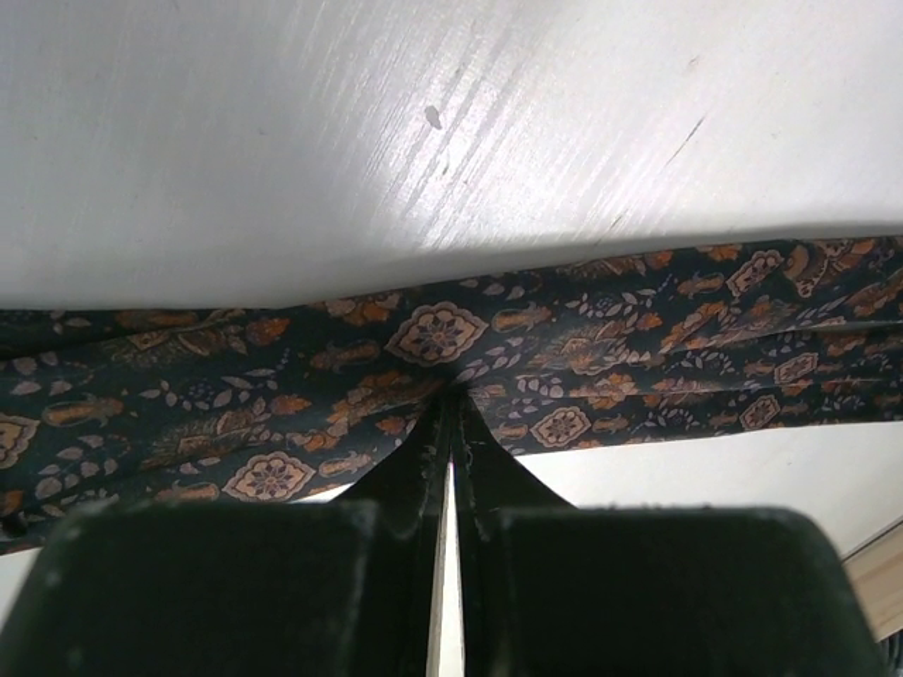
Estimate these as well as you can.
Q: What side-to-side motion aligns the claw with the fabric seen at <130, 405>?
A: left: 66 millimetres
